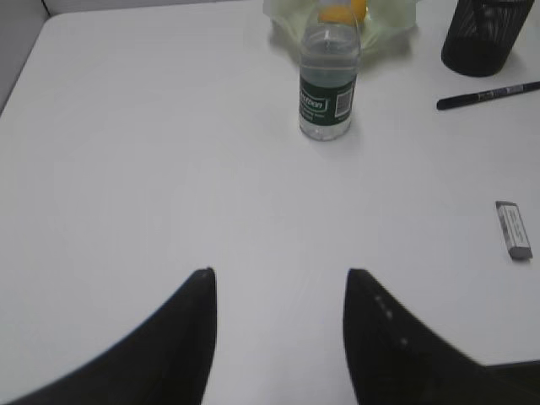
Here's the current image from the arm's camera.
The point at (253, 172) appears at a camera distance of 43.7 centimetres.
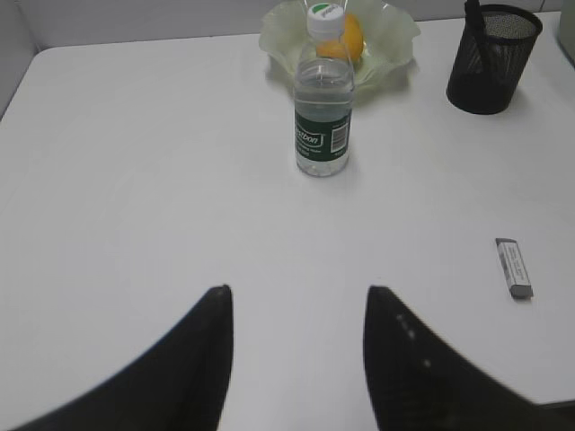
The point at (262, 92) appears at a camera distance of 58.8 centimetres.
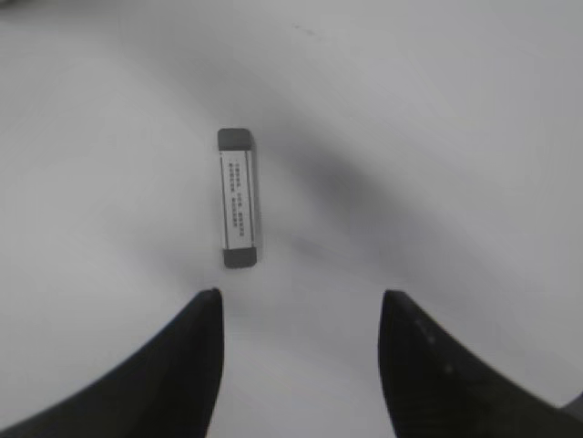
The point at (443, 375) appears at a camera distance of 7.8 centimetres.
